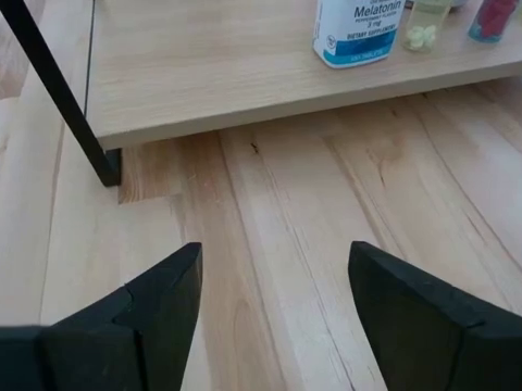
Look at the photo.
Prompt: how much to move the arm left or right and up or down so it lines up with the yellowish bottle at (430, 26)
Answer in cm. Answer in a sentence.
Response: The move is 11.5 cm right and 8.0 cm up.

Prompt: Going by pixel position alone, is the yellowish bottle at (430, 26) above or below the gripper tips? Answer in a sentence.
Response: In the image, the yellowish bottle at (430, 26) is above the gripper tips.

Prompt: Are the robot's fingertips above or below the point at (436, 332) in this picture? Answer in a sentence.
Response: The robot's fingertips appear above the point at (436, 332) in the picture.

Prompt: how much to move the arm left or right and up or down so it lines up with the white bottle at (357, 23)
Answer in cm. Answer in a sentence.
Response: The move is 5.5 cm right and 7.9 cm up.

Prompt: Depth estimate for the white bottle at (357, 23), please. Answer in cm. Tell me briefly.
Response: 21.7 cm from the camera.

